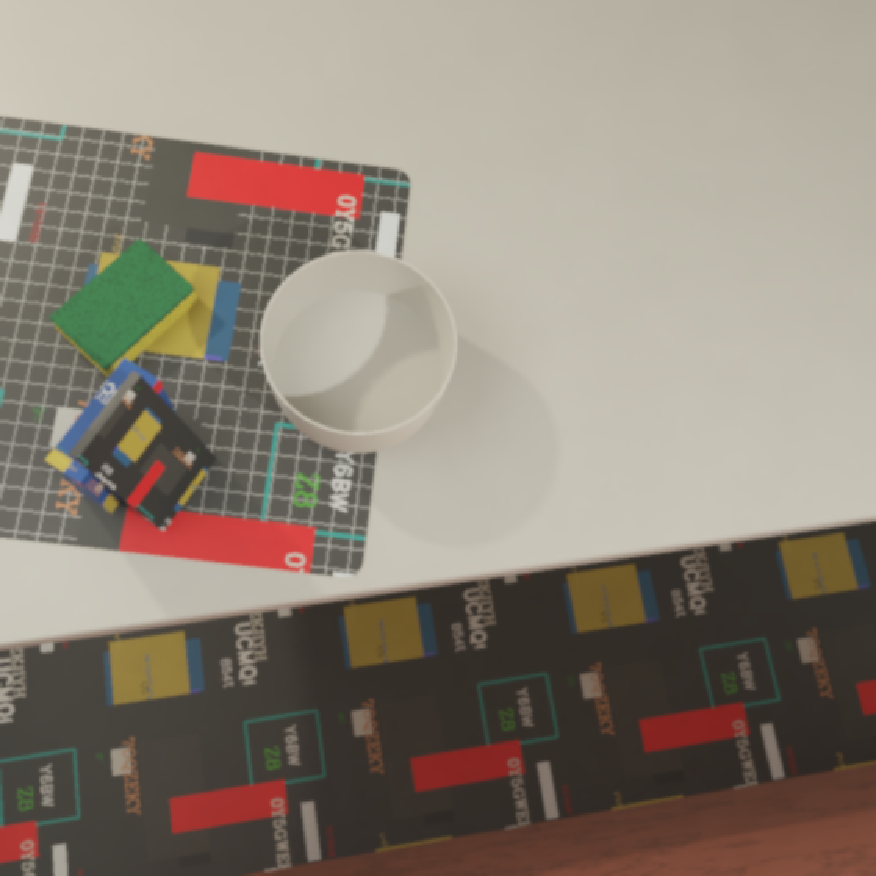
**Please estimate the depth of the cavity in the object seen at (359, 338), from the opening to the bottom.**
66 millimeters

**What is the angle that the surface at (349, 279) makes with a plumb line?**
4°

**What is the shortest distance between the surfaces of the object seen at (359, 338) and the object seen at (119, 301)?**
73 millimeters

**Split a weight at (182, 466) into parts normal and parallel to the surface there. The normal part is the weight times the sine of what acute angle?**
19°

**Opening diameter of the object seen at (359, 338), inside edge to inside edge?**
150 millimeters

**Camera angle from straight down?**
17°

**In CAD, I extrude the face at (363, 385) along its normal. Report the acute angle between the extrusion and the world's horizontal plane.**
90°

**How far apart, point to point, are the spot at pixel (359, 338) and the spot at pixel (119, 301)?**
197 millimeters

